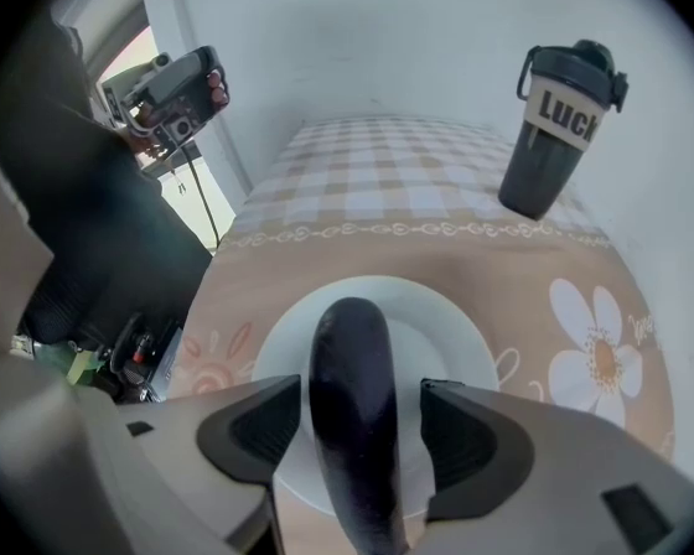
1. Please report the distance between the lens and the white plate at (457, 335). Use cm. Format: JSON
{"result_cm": 10.9}
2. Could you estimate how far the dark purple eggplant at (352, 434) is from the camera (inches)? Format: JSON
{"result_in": 3.0}
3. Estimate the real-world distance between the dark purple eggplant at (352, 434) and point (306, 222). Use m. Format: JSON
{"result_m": 0.198}
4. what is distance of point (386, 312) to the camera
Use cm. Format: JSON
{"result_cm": 13.0}
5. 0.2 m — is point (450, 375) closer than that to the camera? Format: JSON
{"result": true}
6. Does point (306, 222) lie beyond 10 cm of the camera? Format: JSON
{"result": true}
